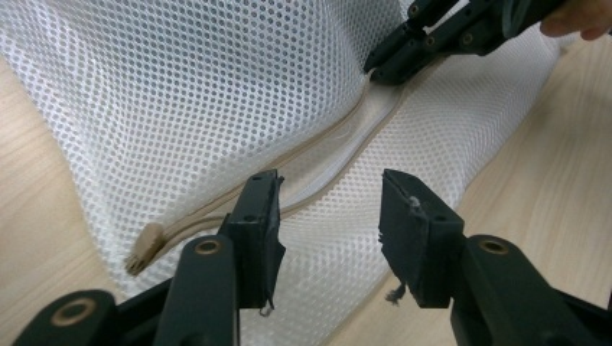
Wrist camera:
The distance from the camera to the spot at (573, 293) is 17 centimetres.
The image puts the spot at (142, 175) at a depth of 16 centimetres.
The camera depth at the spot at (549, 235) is 18 centimetres.
